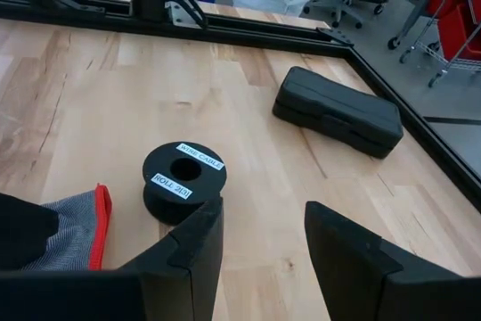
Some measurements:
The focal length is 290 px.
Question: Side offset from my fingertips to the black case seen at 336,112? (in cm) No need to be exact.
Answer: That's 10 cm right.

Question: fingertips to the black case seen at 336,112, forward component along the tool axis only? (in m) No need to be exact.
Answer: The black case seen at 336,112 is 0.25 m ahead.

